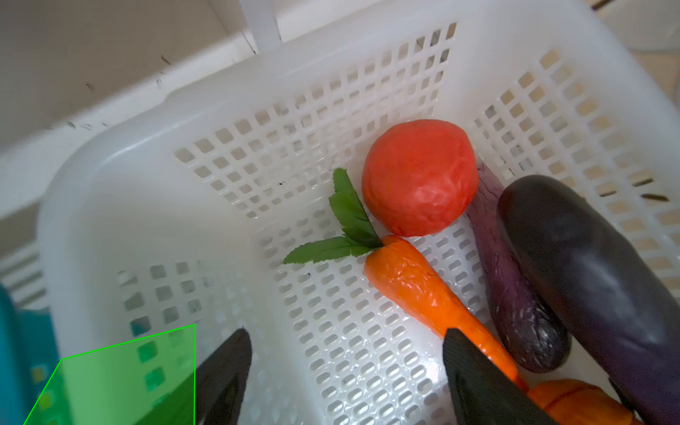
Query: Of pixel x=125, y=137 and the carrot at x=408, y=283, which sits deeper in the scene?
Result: The carrot at x=408, y=283
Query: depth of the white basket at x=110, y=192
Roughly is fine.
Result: About 10 cm
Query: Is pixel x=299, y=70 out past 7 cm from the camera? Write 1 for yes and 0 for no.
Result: 1
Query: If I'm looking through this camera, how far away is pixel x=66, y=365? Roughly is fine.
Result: About 8 cm
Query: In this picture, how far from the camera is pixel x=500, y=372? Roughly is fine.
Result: About 8 cm
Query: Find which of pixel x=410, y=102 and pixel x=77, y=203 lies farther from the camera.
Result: Pixel x=410, y=102
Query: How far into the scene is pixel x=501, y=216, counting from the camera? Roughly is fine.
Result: About 14 cm
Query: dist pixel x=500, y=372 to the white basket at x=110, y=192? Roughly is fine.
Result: About 16 cm
